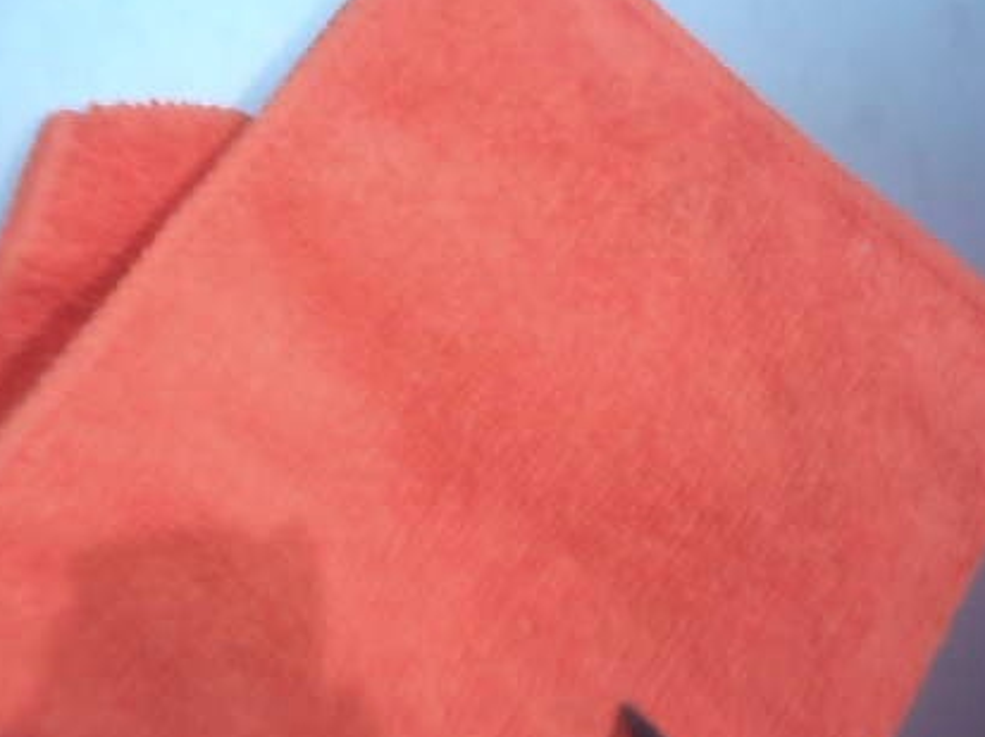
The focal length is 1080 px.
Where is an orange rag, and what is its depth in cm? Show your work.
Position in the image: (509, 404)
Edge pixels: (17, 204), (929, 657)
Span in pixels = √((929 − 17)² + (657 − 204)²) = 1018 px
Actual span ≈ 17.2 cm
Distance from the camera = focal length × actual span ÷ span in pixels = 1080 × 17.2 ÷ 1018 = 18.2 cm
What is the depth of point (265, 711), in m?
0.155
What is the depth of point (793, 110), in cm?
21.8
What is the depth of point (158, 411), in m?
0.155
